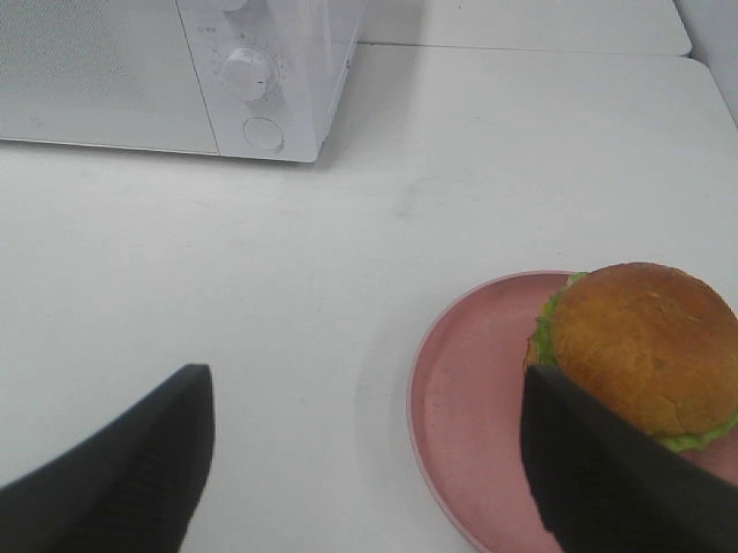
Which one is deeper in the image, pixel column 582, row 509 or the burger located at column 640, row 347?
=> the burger located at column 640, row 347
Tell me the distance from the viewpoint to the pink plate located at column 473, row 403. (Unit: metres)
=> around 0.380 metres
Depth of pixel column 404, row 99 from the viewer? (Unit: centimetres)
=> around 62.1 centimetres
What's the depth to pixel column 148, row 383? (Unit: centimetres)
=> around 40.3 centimetres
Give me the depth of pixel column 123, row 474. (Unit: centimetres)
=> around 7.7 centimetres
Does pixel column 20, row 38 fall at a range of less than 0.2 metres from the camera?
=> no
